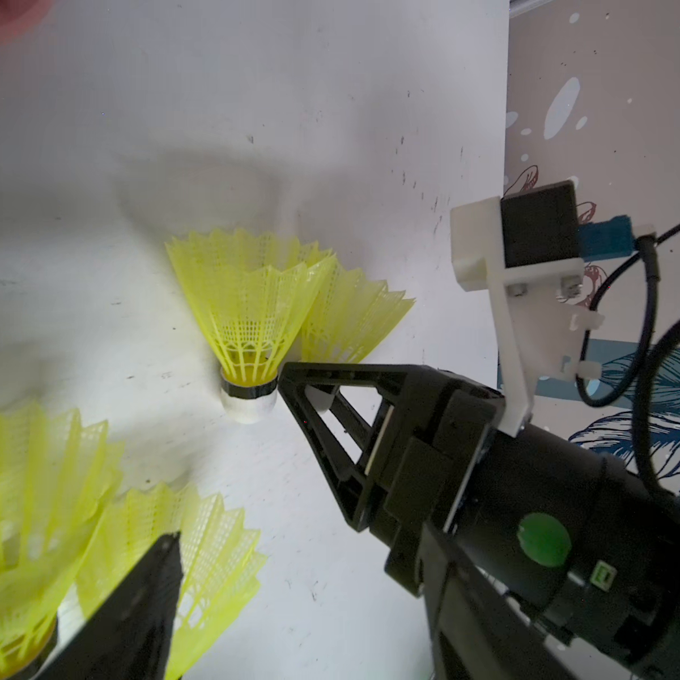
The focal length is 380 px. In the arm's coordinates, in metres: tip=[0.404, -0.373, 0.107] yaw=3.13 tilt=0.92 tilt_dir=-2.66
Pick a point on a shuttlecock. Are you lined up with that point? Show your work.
Shuttlecock: pixel (116, 548)
Spot straight below the gripper: (142, 457)
Offset right in the image ≈ -0.012 m
Offset up in the image ≈ -0.030 m
Image right, in the arm's axes = (cos(yaw), sin(yaw)) = (cos(3.13), sin(3.13)) = (-1.000, 0.012)
Image up, in the arm's axes = (-sin(yaw), cos(yaw)) = (-0.012, -1.000)
Move = offset right × image right + offset up × image up = -0.012 × (-1.000, 0.012) + (-0.030) × (-0.012, -1.000) = (0.012, 0.030) m
Target = tip + move = (0.404, -0.373) + (0.012, 0.030) = (0.416, -0.343) m
Length of the move = √(0.012² + 0.030²) = 0.032 m
Lined up (within 0.02 m)? 0.032 ≥ 0.02, so no
